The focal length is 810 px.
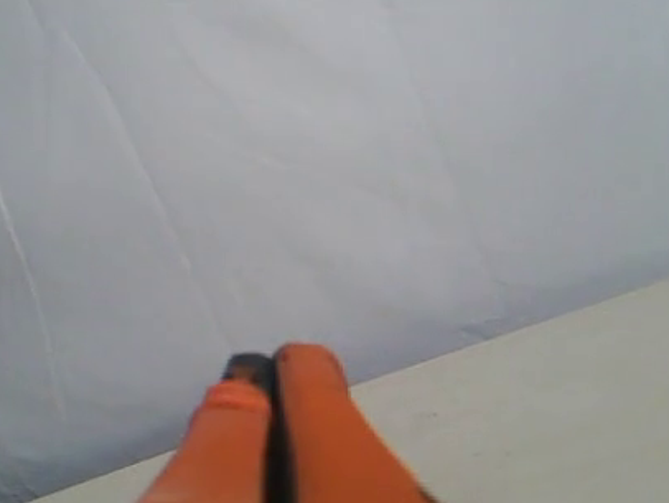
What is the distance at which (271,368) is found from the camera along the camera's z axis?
11.0 centimetres

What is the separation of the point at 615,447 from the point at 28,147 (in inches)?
17.88

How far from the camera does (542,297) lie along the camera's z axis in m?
0.717

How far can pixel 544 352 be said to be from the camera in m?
0.672

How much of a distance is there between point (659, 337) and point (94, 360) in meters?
0.448

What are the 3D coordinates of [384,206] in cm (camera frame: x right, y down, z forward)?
(4.0, -3.6, 66.1)

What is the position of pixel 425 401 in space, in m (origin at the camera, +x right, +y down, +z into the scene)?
(0.070, 0.116, 0.654)

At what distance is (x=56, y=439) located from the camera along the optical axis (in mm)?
713

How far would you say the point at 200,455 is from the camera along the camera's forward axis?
3.43 inches

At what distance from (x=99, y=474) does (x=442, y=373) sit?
1.043 feet

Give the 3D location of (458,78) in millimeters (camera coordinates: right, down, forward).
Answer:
(95, -133, 625)

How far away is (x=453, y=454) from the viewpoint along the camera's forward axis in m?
0.579

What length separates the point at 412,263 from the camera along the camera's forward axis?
687 millimetres

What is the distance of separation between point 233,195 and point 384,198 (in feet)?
0.401

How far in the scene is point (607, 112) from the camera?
0.656m

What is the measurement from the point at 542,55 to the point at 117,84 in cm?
32.3

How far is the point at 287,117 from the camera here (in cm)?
61.7

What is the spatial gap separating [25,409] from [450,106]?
17.25 inches
